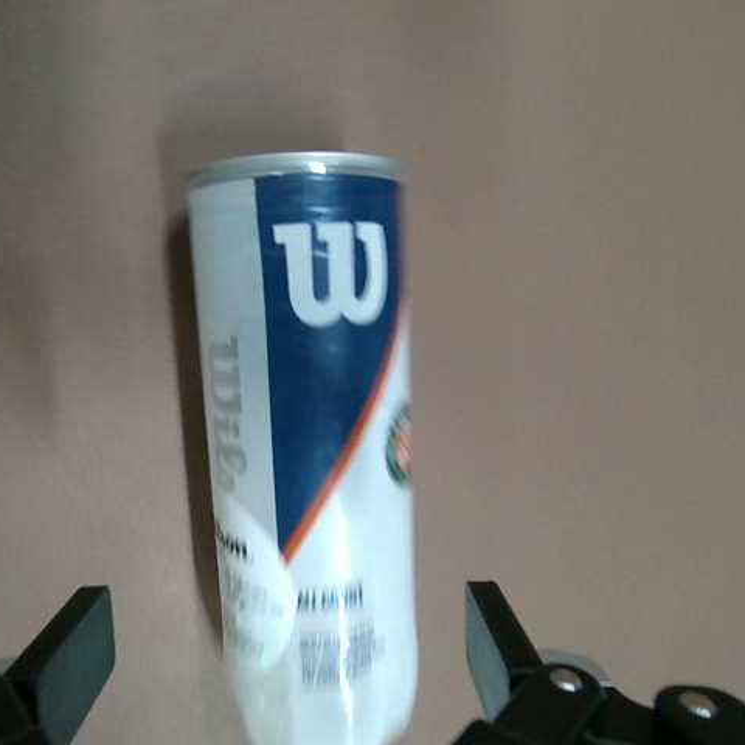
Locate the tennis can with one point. (312, 450)
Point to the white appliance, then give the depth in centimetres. This photo doesn't show any white appliance.
